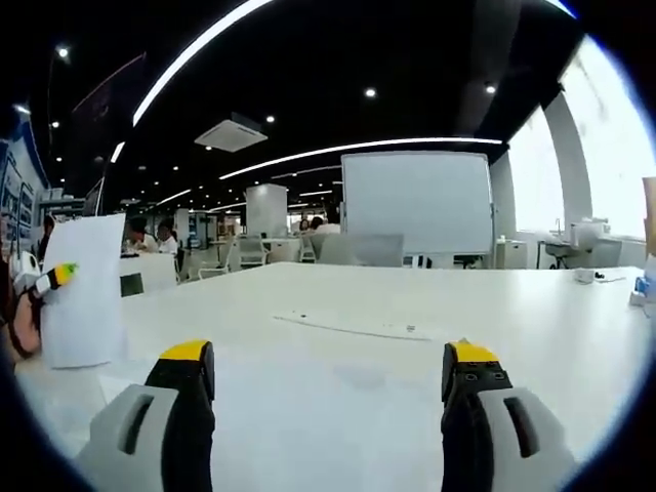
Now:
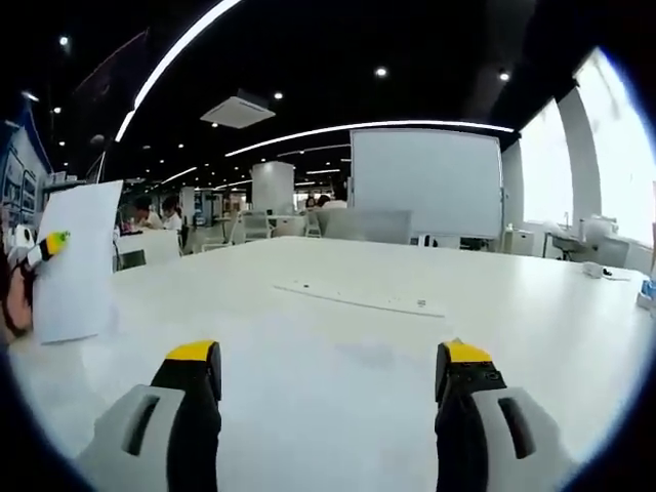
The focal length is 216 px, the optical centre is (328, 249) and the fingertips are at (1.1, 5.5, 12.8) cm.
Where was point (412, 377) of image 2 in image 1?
[406, 398]
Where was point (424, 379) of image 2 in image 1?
[417, 399]
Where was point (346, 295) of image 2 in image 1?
[343, 323]
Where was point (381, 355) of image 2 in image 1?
[377, 379]
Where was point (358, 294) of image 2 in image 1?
[354, 322]
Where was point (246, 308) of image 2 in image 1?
[248, 338]
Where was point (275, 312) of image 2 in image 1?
[275, 341]
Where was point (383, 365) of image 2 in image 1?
[379, 389]
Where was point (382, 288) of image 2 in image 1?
[377, 314]
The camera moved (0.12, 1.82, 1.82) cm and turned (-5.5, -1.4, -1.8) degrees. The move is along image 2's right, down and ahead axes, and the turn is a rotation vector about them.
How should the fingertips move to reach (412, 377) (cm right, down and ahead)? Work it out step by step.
Same point in image 1: (406, 398)
Lens distortion: too large to triangulate
Depth: about 15.3 cm
Right of the camera: about 7.3 cm
Down from the camera: about 11.2 cm
Offset = (right, down, depth) - fingertips = (7.3, 11.2, 15.3) - (1.1, 5.5, 12.8) = (6.2, 5.7, 2.5) cm
If I closed now, would that point be between the fingertips? no
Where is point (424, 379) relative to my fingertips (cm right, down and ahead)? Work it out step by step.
Same point in image 1: (417, 399)
Lens distortion: too large to triangulate
Depth: about 14.9 cm
Right of the camera: about 8.4 cm
Down from the camera: about 11.4 cm
Offset = (right, down, depth) - fingertips = (8.4, 11.4, 14.9) - (1.1, 5.5, 12.8) = (7.3, 5.9, 2.1) cm
If I closed now, would that point be between the fingertips? no
